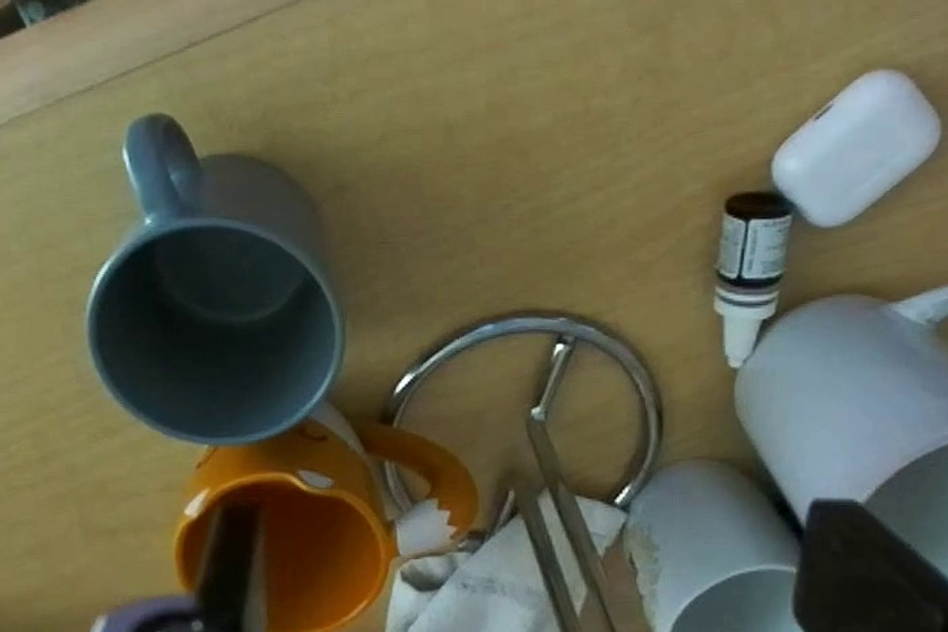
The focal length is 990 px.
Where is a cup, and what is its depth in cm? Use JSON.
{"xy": [218, 335], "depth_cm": 42.8}
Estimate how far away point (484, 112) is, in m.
0.395
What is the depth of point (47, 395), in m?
0.449
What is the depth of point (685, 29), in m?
0.381
